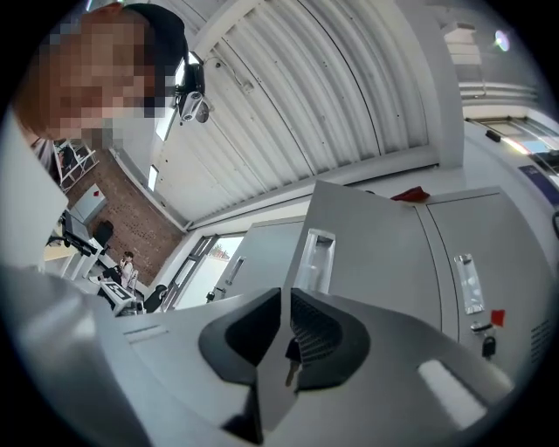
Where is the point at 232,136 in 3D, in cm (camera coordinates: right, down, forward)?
(-57.9, -103.3, 138.8)

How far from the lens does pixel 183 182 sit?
2520mm

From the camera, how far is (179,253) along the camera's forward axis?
312.5cm

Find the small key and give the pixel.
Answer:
(292, 353)

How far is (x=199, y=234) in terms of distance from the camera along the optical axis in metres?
3.67

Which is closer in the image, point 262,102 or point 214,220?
point 262,102

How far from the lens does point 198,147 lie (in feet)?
5.44

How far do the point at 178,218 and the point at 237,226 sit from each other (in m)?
3.14

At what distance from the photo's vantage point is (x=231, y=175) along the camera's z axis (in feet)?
6.22

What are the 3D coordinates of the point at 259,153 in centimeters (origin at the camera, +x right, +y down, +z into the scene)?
(-24.7, -81.6, 145.6)

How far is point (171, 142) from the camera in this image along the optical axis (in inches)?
68.14

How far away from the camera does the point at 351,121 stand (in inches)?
35.78

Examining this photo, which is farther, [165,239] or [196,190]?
[165,239]

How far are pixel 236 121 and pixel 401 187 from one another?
5.614ft

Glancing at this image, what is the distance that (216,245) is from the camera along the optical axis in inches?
110.99

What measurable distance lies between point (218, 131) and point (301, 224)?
5.630 ft

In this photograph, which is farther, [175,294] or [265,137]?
[175,294]

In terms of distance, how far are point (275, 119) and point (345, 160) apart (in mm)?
806
